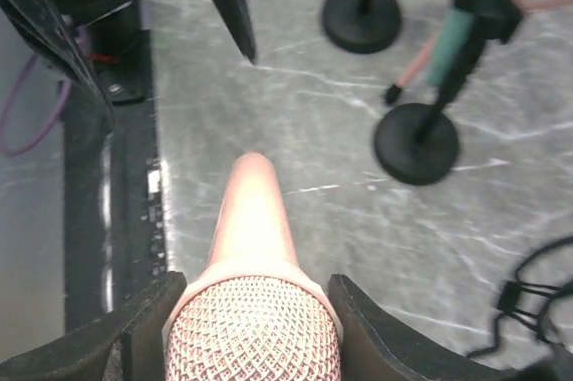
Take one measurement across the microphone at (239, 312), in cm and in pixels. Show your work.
Physical size ≈ 4.2 cm
Opposite edges: (172, 312), (334, 312)
Size in the image = 334 - 172 = 162 px
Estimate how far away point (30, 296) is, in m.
0.495
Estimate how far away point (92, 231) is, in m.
0.518
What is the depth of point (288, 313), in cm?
10.2
